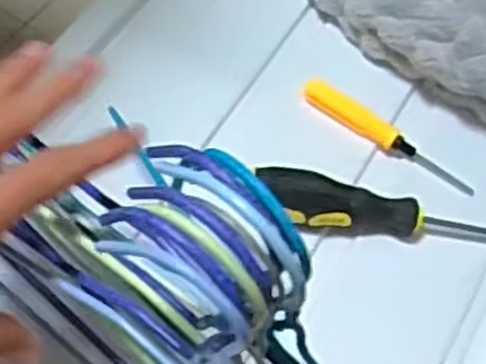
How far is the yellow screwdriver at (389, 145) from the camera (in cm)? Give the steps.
Edges: (304, 84), (474, 191)
Real span across the line of sight ≈ 13.3 cm
Apparent span = √((474 - 304)² + (191 - 84)²) = 201 px
Focal length ≈ 820 px
Depth = focal length · real span / apparent span = 820 · 13.3 / 201 = 54.3 cm
